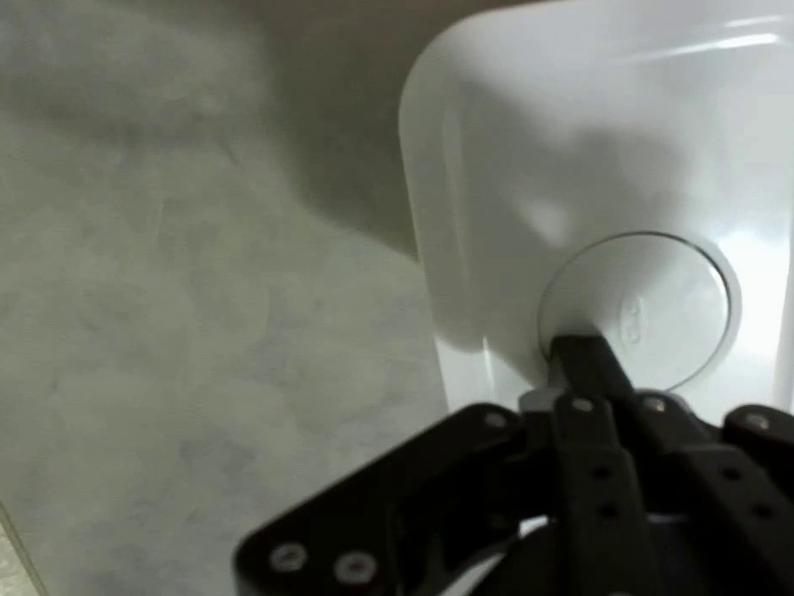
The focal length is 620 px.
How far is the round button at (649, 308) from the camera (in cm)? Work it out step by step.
Actual size ≈ 4.9 cm
Edge pixels: (562, 270), (723, 341)
Size in the image = √((723 - 562)² + (341 - 270)²) = 176 px
Depth = focal length · actual size / size in the image = 620 · 4.9 / 176 = 17.3 cm
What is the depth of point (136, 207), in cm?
31.7
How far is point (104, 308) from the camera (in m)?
0.34
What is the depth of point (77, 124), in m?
0.30
